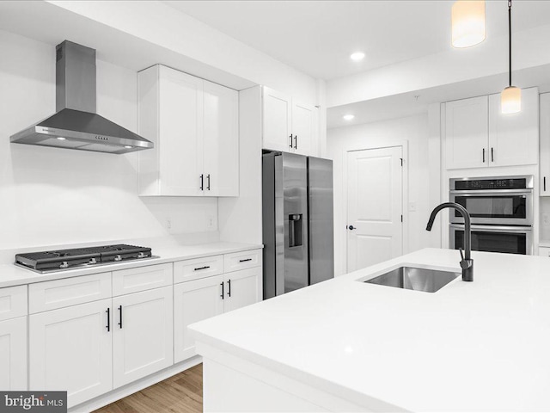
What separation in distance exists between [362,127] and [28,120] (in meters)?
4.03

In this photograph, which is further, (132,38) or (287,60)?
(287,60)

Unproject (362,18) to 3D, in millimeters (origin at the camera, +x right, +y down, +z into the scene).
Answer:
(687, -1478, 2861)

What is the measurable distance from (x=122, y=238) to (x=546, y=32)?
3853 mm

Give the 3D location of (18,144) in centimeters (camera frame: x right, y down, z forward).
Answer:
(-169, -41, 240)

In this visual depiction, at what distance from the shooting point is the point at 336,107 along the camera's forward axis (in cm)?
421

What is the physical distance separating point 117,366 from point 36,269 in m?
0.80

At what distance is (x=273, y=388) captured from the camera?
2.98ft

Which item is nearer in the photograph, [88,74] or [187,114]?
[88,74]

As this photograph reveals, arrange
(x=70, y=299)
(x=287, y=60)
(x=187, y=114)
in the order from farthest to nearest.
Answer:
(x=287, y=60)
(x=187, y=114)
(x=70, y=299)

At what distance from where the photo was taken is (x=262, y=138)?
341cm

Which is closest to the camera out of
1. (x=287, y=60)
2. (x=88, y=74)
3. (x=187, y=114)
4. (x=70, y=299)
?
(x=70, y=299)

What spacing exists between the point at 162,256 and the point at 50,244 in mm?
771

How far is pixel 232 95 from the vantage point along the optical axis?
3.52 metres

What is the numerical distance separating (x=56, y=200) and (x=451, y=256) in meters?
2.78

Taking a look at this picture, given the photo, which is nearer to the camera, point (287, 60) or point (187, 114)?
point (187, 114)

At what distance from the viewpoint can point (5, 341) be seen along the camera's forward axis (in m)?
1.85

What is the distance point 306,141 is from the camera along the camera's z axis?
397 cm

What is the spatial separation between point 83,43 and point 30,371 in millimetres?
2085

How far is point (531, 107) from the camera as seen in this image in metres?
3.51

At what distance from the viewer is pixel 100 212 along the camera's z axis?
284 centimetres

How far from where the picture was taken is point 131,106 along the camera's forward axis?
10.0 ft

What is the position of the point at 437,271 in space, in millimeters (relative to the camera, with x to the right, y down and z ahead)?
(933, 372, 2082)
